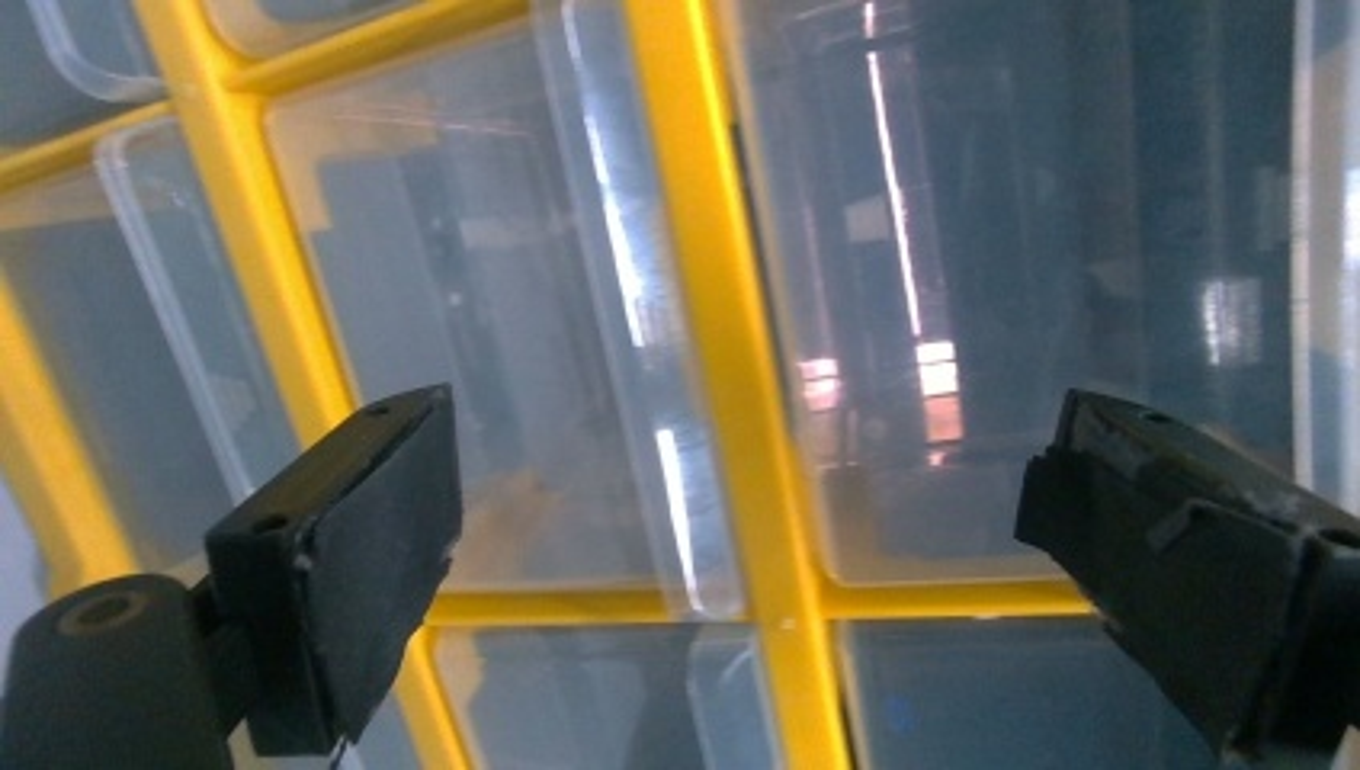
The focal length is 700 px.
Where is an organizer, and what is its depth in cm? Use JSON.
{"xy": [1021, 152], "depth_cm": 11.1}
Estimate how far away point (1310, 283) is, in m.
0.10
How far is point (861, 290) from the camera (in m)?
0.12
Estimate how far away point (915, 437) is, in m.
0.13
